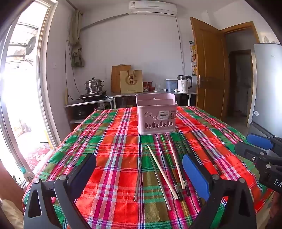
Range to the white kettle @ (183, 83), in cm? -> It's about 126.7 centimeters away.
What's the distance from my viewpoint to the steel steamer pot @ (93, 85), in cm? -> About 134.3 centimeters.
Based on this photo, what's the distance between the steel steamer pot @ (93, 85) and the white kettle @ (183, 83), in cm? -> Straight line: 121.5 centimeters.
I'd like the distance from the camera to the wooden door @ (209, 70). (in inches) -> Its depth is about 47.9 inches.
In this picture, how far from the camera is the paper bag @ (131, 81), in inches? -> Close to 55.5 inches.
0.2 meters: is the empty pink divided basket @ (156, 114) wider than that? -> No.
